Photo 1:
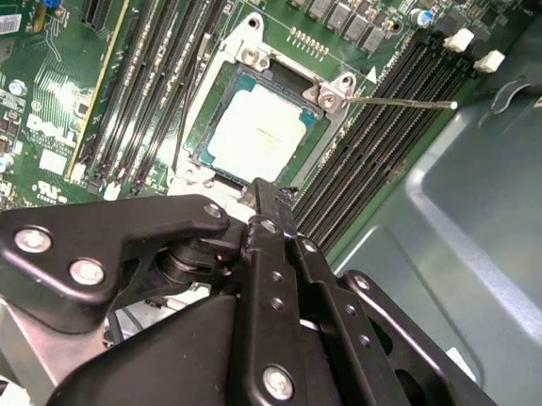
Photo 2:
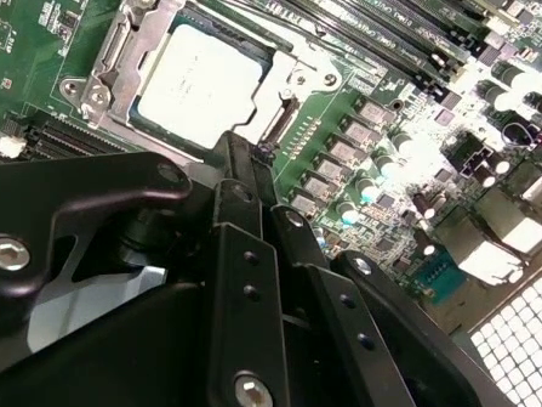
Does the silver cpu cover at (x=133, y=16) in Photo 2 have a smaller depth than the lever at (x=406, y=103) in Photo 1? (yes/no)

No

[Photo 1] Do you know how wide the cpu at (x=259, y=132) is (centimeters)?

Roughly 4.4 centimeters

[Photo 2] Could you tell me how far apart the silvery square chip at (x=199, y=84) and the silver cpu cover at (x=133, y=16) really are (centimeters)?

Roughly 3.6 centimeters

